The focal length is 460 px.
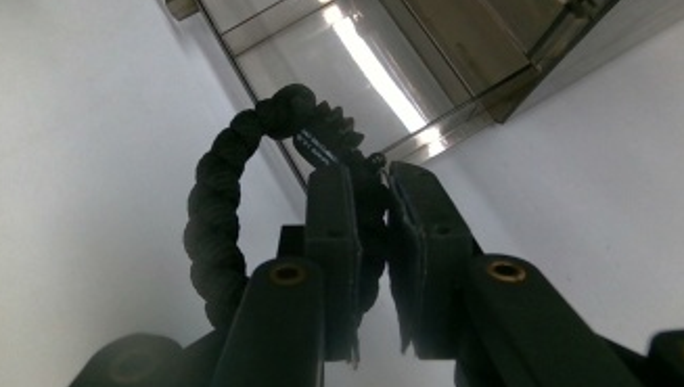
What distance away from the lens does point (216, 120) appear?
179mm

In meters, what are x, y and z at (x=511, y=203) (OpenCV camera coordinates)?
(0.062, 0.004, 0.170)

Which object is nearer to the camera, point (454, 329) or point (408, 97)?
point (454, 329)

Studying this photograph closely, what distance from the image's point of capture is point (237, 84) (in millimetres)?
182

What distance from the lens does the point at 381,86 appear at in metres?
0.180

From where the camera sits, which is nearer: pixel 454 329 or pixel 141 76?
pixel 454 329

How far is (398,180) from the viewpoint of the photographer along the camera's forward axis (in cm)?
9.5

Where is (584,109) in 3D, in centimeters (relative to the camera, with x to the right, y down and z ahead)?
(9.4, -3.2, 17.7)

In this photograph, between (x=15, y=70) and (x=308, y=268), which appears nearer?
(x=308, y=268)

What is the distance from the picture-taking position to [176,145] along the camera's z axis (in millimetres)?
178

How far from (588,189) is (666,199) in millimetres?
28

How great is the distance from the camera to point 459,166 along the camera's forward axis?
17.3 cm

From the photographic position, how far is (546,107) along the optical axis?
177 millimetres

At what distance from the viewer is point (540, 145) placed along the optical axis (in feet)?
0.572

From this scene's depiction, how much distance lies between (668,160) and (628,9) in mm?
85

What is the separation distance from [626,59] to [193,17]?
0.178m

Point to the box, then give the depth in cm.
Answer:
[388, 17], 18.6 cm

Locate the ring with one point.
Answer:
[218, 197]

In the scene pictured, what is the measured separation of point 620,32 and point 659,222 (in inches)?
2.94
